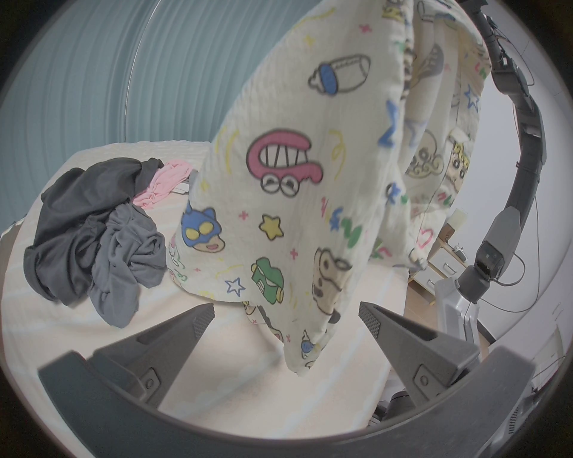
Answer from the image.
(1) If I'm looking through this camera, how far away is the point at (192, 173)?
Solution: 41.7 cm
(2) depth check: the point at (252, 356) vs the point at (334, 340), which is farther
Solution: The point at (334, 340)
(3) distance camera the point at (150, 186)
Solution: 30.5 cm
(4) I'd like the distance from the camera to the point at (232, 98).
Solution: 115.4 cm
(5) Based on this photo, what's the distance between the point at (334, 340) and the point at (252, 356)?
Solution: 12.6 cm
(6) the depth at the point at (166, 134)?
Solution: 94.9 cm
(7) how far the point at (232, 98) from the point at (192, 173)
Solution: 131.6 cm
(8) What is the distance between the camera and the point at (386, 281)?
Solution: 35.5 cm
